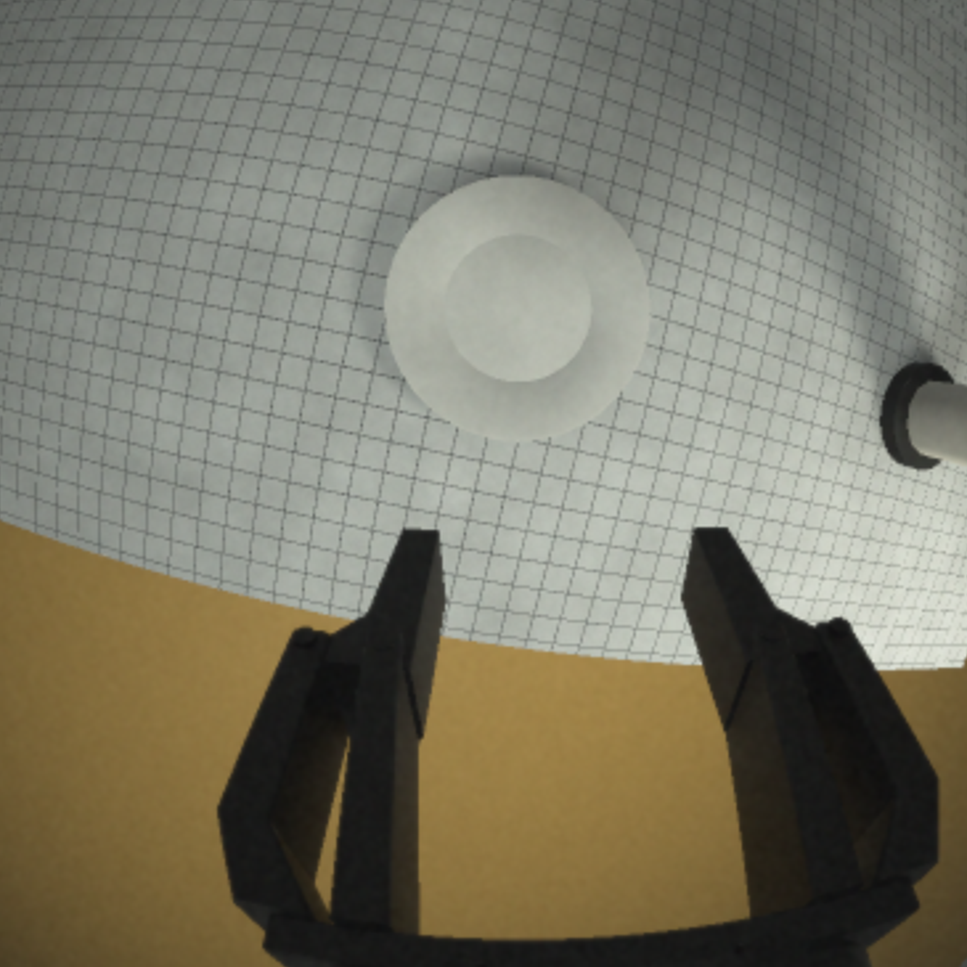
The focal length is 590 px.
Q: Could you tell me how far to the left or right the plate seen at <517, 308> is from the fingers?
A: For the plate seen at <517, 308>: 0.015 metres to the left.
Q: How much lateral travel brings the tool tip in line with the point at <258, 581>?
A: Something like 0.188 metres to the left.
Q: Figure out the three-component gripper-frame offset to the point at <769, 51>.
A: Should be 0.177 metres to the right, 0.206 metres up and 0.334 metres forward.
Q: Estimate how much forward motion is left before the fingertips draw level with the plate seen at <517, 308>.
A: The plate seen at <517, 308> is 0.239 metres ahead.
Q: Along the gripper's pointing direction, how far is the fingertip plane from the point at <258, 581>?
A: The point at <258, 581> is 0.167 metres ahead.
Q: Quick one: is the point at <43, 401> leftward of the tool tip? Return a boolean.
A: True
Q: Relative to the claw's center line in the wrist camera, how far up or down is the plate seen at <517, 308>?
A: Moving 0.011 metres up aligns it.
